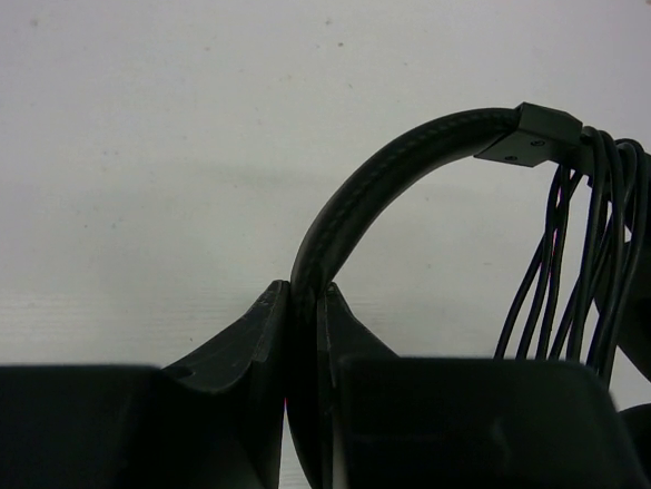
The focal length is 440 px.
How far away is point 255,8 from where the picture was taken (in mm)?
404

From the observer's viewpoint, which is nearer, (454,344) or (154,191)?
(154,191)

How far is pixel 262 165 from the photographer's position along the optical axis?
0.36 metres

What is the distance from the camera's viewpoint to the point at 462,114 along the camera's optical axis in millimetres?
142

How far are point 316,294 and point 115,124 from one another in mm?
285

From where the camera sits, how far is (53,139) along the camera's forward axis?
1.029 ft

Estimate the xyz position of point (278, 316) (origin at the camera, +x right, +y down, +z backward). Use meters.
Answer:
(-0.012, 0.019, -0.113)

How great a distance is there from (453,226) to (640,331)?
0.23 meters

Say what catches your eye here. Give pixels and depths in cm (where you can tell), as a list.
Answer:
- thin black cord (590, 242)
- padded headband (406, 165): 13.0 cm

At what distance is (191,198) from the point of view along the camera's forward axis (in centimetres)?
33.2

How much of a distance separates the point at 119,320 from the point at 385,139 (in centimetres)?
27.1

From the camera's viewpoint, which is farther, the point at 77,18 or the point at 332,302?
the point at 77,18

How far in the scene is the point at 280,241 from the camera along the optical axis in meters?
0.34

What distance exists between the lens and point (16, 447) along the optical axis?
31 millimetres

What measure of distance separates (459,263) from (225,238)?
205 mm

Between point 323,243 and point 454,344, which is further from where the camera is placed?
point 454,344

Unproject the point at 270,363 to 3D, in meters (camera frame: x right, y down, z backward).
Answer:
(-0.011, 0.025, -0.091)

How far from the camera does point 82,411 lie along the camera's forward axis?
3.2 cm
